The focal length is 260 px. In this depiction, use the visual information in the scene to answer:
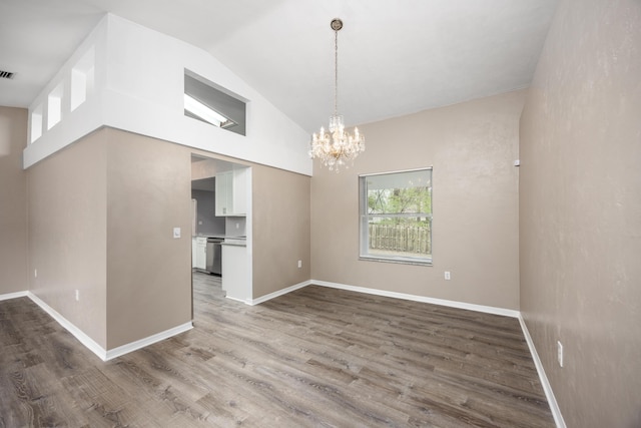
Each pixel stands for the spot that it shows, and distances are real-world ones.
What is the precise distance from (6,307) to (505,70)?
780 cm

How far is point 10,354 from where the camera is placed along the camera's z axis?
2639mm

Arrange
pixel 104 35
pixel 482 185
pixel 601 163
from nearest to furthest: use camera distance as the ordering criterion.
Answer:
pixel 601 163 < pixel 104 35 < pixel 482 185

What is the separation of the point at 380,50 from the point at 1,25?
156 inches

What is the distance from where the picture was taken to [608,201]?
1127 mm

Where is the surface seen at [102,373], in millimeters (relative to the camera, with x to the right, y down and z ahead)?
(-1908, 1395, 2312)

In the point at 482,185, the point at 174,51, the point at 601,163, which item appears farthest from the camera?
the point at 482,185

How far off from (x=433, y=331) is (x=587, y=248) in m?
2.21

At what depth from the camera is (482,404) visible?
1925 millimetres

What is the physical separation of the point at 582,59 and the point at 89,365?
4322 millimetres

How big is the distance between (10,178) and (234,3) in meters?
4.95

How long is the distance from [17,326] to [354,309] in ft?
14.3

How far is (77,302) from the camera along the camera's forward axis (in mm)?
3004

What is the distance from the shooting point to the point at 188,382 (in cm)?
219

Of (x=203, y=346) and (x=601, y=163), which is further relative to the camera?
(x=203, y=346)

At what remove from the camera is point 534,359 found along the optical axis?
2484mm

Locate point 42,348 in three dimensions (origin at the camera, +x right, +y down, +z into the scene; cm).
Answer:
(-290, 140, 276)

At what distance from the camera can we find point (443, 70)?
10.9 ft

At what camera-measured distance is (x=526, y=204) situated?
295cm

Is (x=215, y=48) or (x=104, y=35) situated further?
(x=215, y=48)

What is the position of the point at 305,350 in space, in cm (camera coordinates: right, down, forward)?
(-15, 141, 273)

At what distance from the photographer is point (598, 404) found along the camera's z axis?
3.87 feet

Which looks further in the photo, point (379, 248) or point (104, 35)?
point (379, 248)
